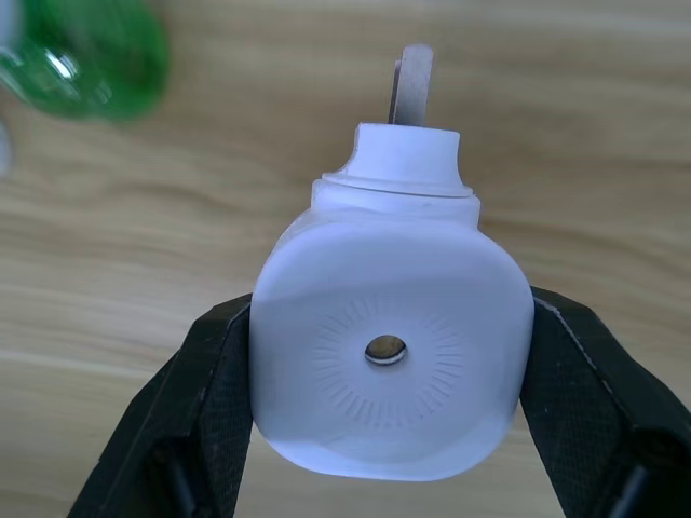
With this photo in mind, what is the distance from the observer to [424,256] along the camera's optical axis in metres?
0.079

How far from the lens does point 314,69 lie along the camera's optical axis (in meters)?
0.129

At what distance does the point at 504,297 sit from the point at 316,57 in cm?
9.2

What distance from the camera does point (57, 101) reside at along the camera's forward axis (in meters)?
0.120

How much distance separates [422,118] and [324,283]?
0.039m

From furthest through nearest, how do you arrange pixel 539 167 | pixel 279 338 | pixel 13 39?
pixel 539 167, pixel 13 39, pixel 279 338

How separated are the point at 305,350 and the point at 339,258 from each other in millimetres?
20

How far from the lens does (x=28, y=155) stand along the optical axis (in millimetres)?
138

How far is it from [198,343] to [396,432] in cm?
4.5

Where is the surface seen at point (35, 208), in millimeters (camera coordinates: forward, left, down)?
(142, 106, -16)

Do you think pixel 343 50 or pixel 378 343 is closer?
pixel 378 343

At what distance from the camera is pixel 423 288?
8.1cm

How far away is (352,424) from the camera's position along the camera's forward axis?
0.087 m

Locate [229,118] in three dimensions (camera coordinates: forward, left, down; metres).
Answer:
(0.132, 0.037, -0.044)

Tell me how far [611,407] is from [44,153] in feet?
0.548

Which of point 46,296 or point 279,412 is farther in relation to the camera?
point 46,296

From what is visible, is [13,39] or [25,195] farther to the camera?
[25,195]

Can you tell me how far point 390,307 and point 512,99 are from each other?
82mm

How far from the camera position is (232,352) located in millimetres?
76

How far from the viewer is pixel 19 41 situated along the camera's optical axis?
0.341 feet

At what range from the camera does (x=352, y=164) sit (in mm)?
83

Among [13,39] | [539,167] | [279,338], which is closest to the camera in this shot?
[279,338]

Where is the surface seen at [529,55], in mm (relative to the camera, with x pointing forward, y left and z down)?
(123, -54, -59)
